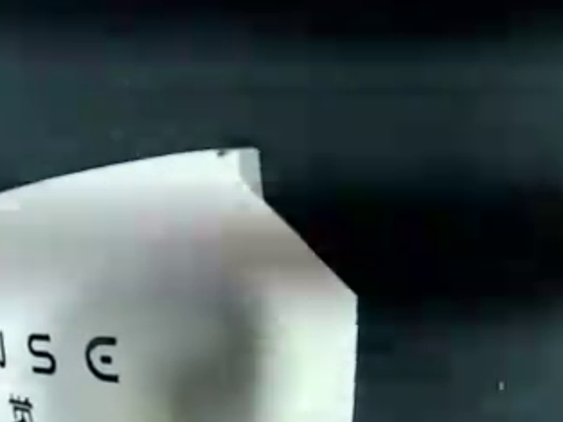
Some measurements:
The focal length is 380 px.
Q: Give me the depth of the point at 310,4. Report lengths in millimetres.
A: 126 mm
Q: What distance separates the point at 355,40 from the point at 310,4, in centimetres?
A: 2.1 cm
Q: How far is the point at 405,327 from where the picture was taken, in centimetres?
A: 14.4 cm
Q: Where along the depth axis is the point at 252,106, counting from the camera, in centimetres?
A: 13.6 cm
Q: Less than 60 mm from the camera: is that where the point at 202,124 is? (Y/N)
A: N
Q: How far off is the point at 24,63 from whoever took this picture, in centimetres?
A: 14.3 cm
